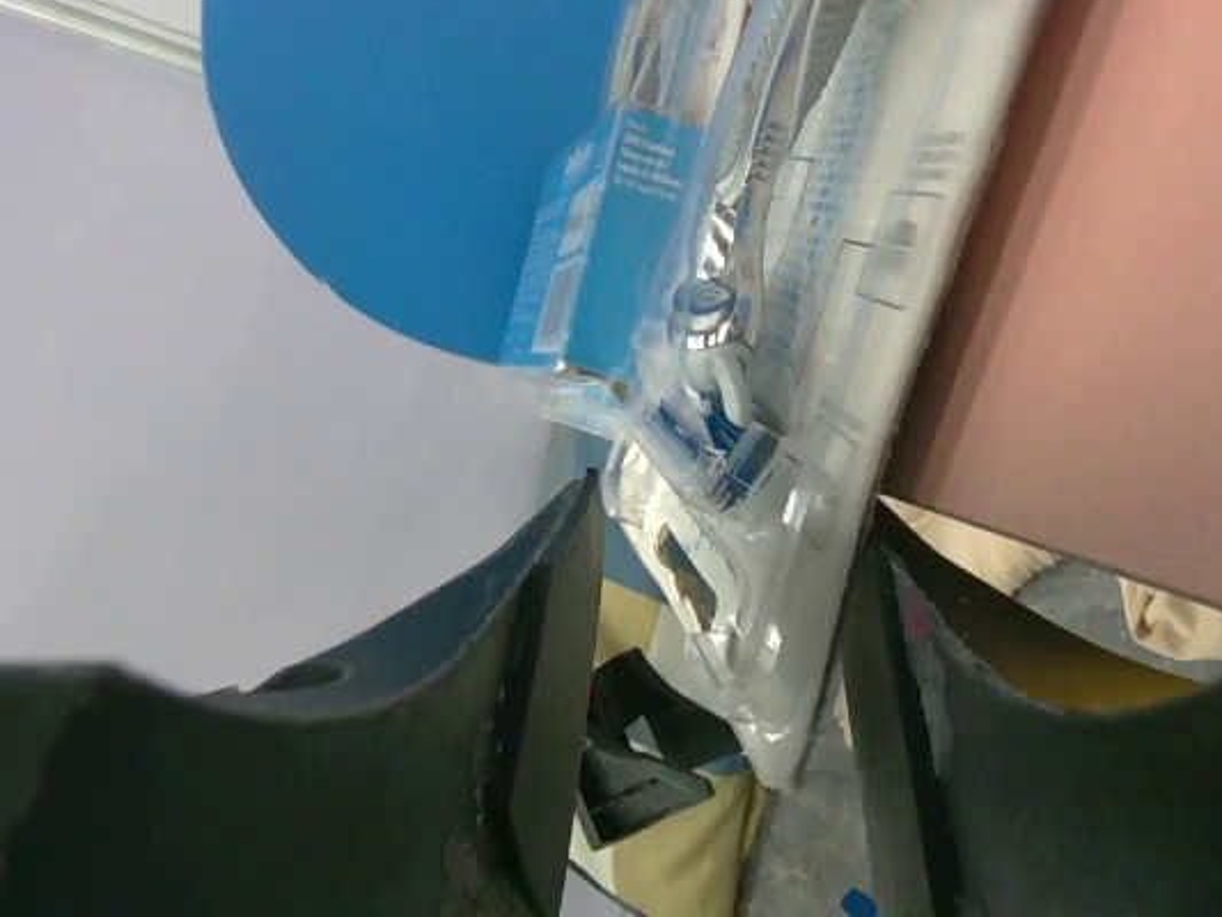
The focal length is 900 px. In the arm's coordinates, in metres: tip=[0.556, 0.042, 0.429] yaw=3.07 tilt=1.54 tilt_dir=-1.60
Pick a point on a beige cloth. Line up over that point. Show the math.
Beige cloth: pixel (1179, 629)
Going straight down, the gripper lands at: (718, 494)
Gap right in the image ≈ -0.170 m (measured parallel to the ground, though from here the point appears right of the landing spot)
Gap up in the image ≈ 0.107 m (measured parallel to the ground, though from here the point appears below the landing spot)
Image right, in the arm's axes = (cos(yaw), sin(yaw)) = (cos(3.07), sin(3.07)) = (-0.997, 0.072)
Image up, in the arm's axes = (-sin(yaw), cos(yaw)) = (-0.072, -0.997)
Move = gap right × image right + gap up × image up = -0.170 × (-0.997, 0.072) + 0.107 × (-0.072, -0.997) = (0.162, -0.119) m
Goal = tip + move = (0.556, 0.042) + (0.162, -0.119) = (0.718, -0.077) m
Distance to move = √(0.162² + (-0.119)²) = 0.201 m
Lined up before moving (within 0.02 m)? 0.201 ≥ 0.02, so no
